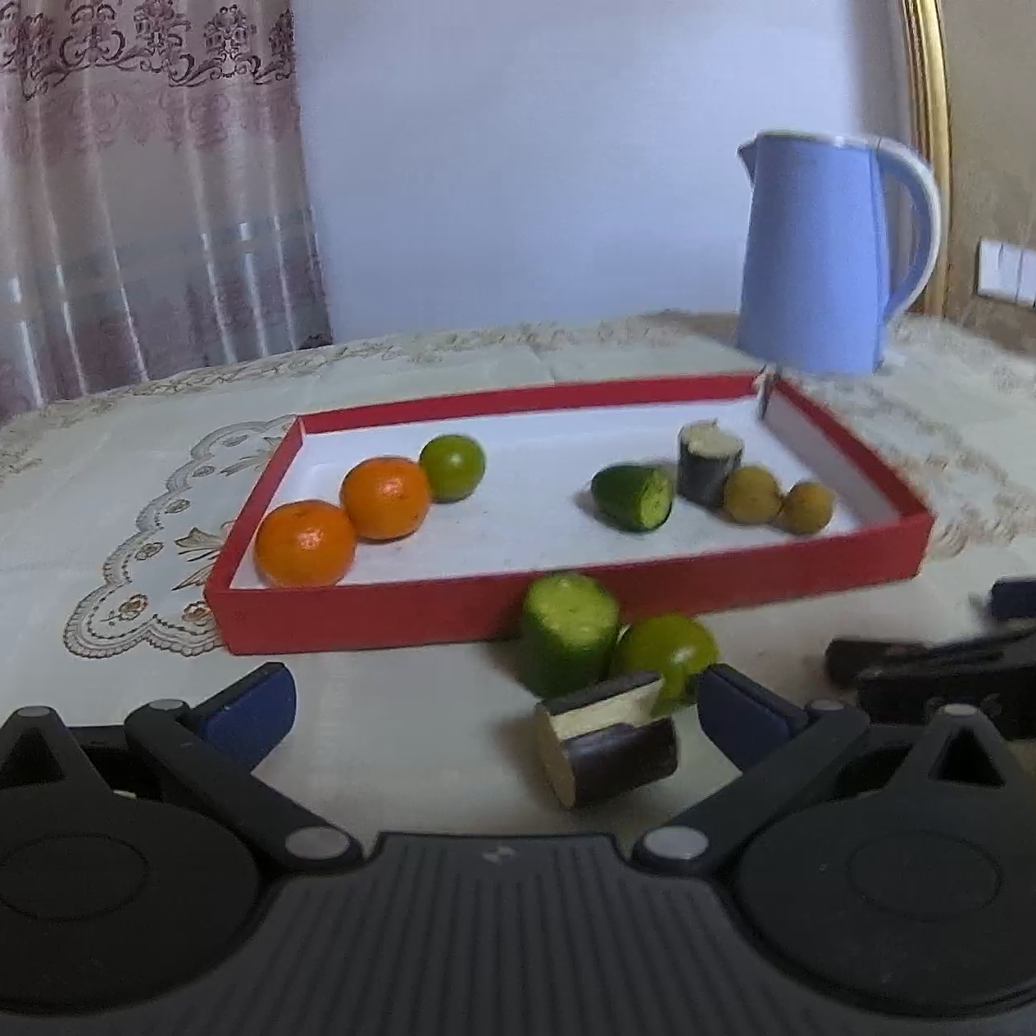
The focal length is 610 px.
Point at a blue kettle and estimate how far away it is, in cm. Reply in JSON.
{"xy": [817, 301], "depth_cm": 47.7}
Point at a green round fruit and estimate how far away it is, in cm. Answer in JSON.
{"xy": [453, 460], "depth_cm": 31.2}
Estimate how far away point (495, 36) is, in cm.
91.2
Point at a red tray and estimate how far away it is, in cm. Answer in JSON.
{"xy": [876, 538], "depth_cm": 22.1}
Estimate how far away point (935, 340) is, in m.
0.626
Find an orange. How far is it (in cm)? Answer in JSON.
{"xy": [302, 542], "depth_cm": 25.1}
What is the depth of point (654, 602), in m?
0.226
